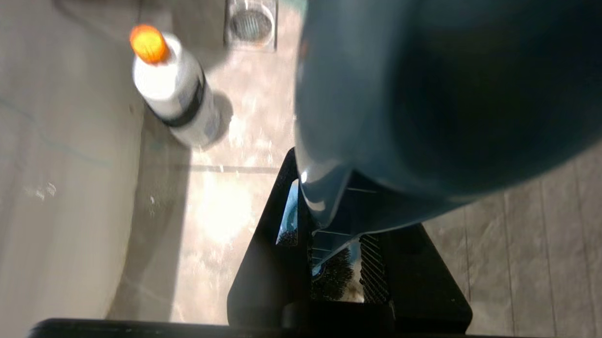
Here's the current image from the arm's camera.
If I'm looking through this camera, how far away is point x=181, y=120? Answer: 16.0 inches
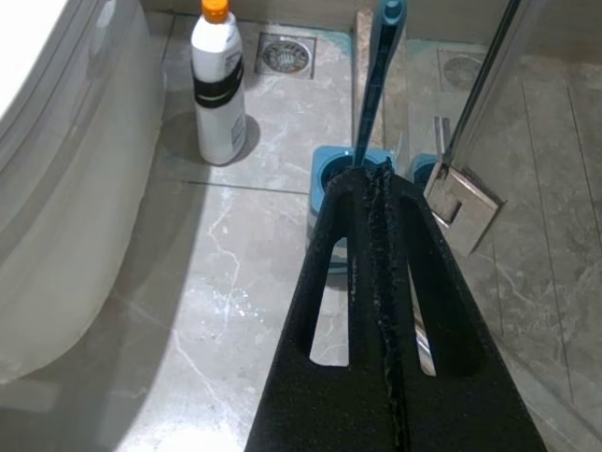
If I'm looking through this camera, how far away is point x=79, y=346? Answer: 30.2 inches
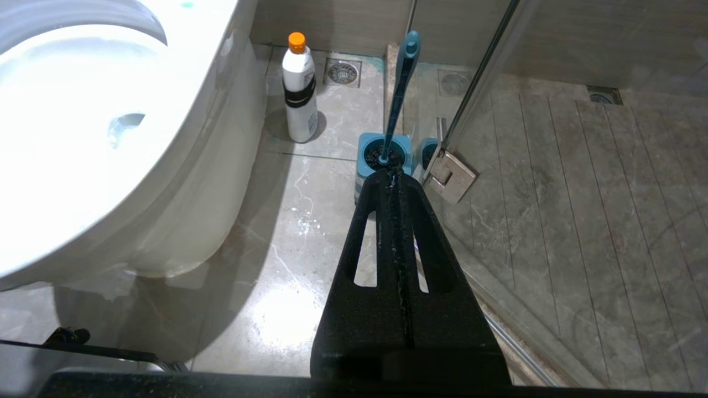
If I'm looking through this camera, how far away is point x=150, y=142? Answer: 15.4 inches
